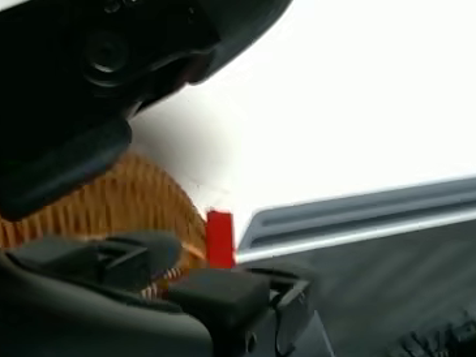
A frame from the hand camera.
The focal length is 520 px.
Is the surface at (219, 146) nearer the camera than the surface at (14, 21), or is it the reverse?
the surface at (14, 21)

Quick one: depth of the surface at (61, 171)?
about 7.4 centimeters

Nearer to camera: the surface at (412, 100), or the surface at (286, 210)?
the surface at (412, 100)

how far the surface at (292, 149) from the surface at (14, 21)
about 33.5 centimeters

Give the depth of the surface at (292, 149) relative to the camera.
about 40.0 centimeters

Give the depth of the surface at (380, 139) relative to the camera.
about 43.0 centimeters

